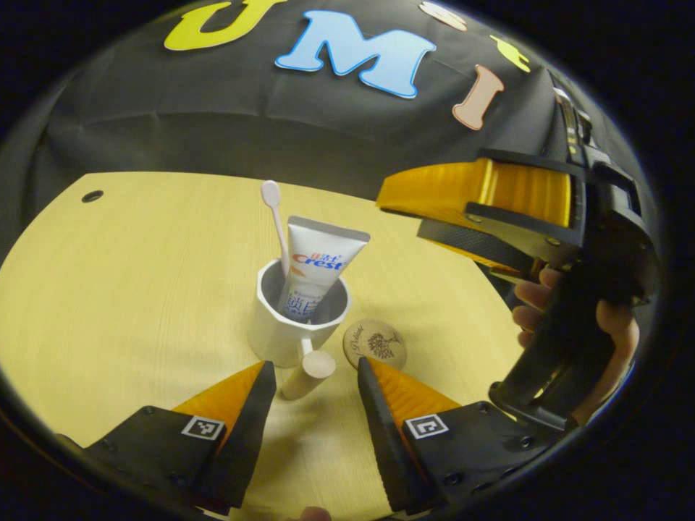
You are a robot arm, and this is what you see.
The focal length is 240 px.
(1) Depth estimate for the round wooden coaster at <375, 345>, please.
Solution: About 289 millimeters
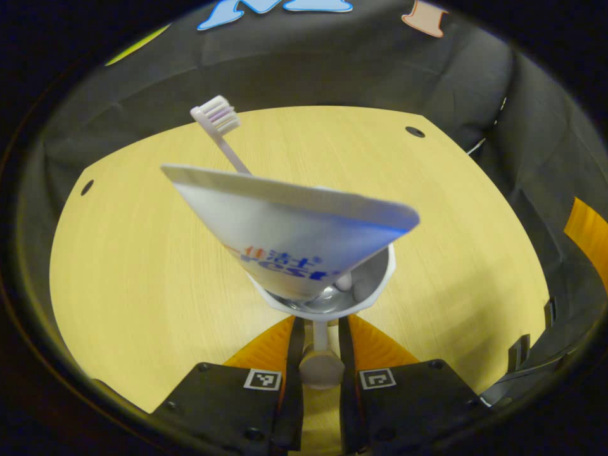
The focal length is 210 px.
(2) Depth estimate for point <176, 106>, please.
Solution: About 358 millimeters
